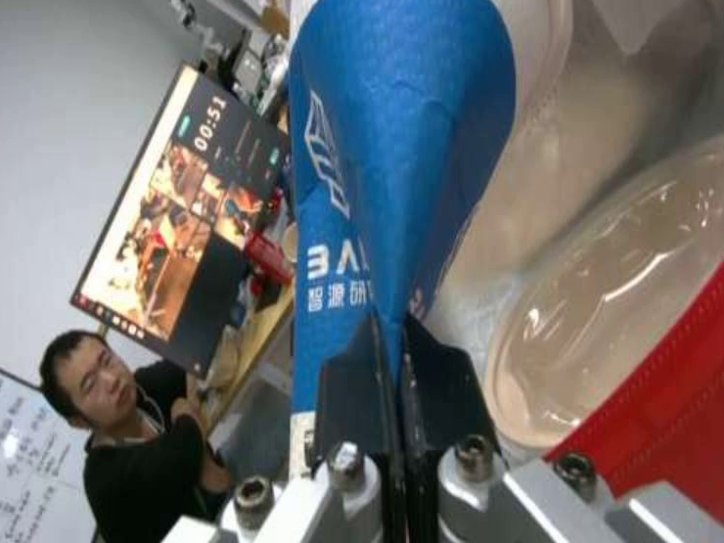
Question: Guess how far the point at [274, 171] is from the lens.
Answer: Around 1.42 m

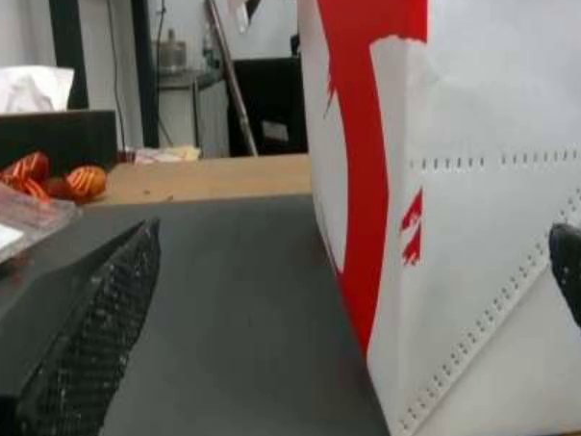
Question: Guess how far the takeout bag at [523, 155] is from the lens.
Answer: Around 0.17 m

